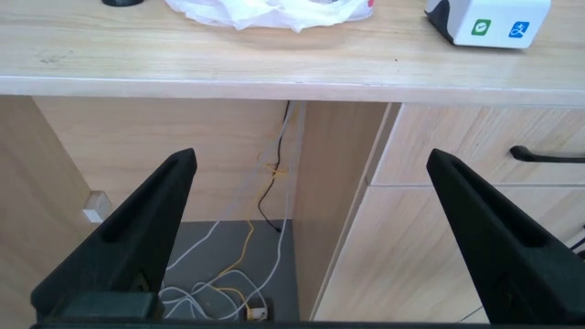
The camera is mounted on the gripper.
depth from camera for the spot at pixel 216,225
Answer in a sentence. The depth of the spot at pixel 216,225 is 47.9 in.
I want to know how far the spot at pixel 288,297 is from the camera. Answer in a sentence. The spot at pixel 288,297 is at a depth of 42.2 in.
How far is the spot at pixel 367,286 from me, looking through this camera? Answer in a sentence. From the lens, the spot at pixel 367,286 is about 24.4 in away.
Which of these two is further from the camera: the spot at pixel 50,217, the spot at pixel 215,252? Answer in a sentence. As for the spot at pixel 50,217 and the spot at pixel 215,252, the farther away is the spot at pixel 215,252.
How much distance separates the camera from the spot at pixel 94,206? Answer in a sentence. The z-distance from the camera to the spot at pixel 94,206 is 41.0 in.
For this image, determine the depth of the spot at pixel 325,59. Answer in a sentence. The camera sees the spot at pixel 325,59 at a depth of 12.1 in.
